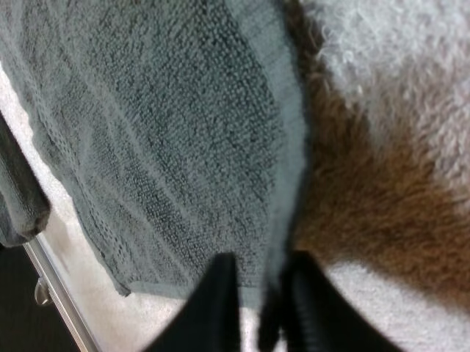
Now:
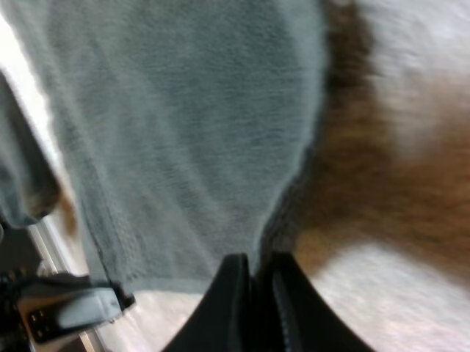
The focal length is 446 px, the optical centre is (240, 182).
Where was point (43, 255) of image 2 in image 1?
[39, 272]
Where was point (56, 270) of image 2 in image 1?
[52, 286]
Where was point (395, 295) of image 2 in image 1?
[353, 290]
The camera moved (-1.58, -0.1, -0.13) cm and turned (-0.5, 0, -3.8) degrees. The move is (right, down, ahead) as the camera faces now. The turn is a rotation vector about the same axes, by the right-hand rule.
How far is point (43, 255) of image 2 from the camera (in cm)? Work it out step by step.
In image 1: (39, 272)
Lens distortion: small
With the camera's turn undone = (39, 272) rotated by (0.5, 0, 3.8) degrees = (34, 254)
Disparity in x = 34 - 43 = -9 px, too small to triangulate
Depth by eye ~ 68.5 cm
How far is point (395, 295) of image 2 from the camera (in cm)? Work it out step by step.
In image 1: (353, 290)
Lens distortion: small
With the camera's turn undone = (353, 290) rotated by (0.5, 0, 3.8) degrees = (345, 293)
Disparity in x = 345 - 395 = -50 px
Pixels from centre = 345 - 240 = 105 px
Depth = (focal length * move right - pixels from centre * move ahead) / disparity = (446 * (-1.58) - 105 * (-0.13)) / (-50) = (-704.68 - (-13.65)) / (-50) = -691.03 / (-50) = 13.8 cm
